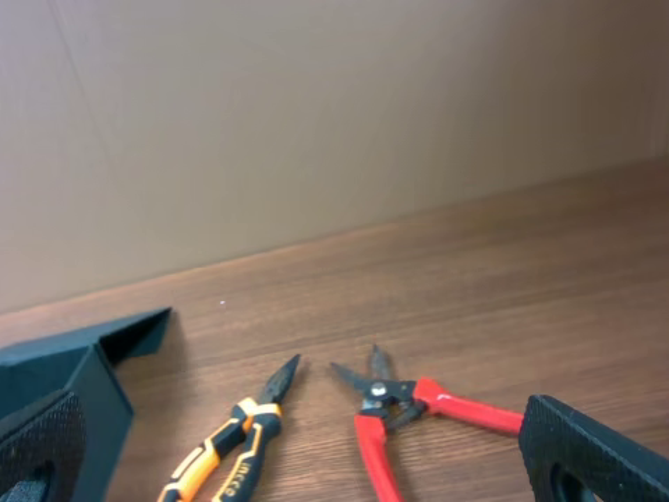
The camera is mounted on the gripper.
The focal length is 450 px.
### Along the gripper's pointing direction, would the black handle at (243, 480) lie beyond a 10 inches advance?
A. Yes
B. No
B

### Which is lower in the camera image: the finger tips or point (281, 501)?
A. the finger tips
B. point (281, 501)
B

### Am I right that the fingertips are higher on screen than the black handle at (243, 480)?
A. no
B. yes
B

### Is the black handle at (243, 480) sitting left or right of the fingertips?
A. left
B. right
A

